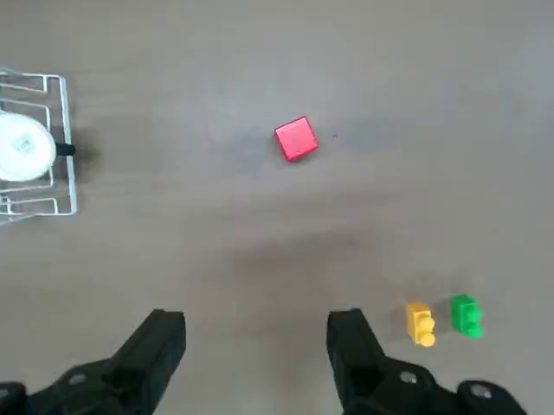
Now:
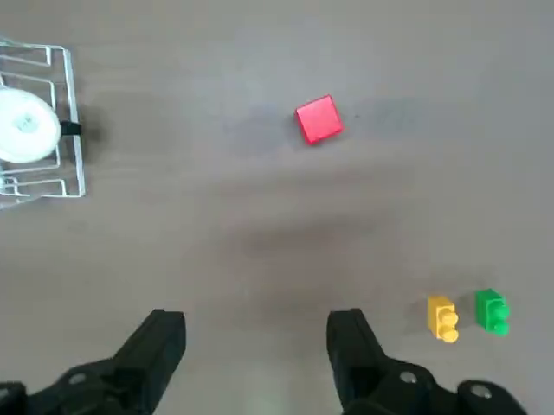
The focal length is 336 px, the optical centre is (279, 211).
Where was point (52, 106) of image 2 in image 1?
[47, 129]
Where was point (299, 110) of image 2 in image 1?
[278, 130]
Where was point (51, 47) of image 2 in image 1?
[47, 76]
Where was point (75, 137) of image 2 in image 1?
[69, 158]
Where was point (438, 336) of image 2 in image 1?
[417, 341]
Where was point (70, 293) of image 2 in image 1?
[60, 308]
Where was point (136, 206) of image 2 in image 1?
[126, 222]
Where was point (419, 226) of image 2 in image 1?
[394, 235]
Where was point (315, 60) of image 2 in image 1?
[293, 85]
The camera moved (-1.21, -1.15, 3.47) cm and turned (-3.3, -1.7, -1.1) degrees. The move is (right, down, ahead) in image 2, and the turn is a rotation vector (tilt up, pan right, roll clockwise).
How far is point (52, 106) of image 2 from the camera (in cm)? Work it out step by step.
Match in image 1: (47, 129)
Lens distortion: small
With the camera's turn undone = (47, 129) rotated by (3.3, 1.7, 1.1) degrees = (60, 106)
Shift in x = 60 - 52 = 8 px, too small to triangulate
Depth ≈ 52.0 cm
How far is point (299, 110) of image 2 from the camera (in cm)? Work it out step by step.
Match in image 1: (278, 130)
Lens distortion: small
With the camera's turn undone = (278, 130) rotated by (3.3, 1.7, 1.1) degrees = (290, 109)
Shift in x = 290 - 299 = -9 px, too small to triangulate
Depth ≈ 41.8 cm
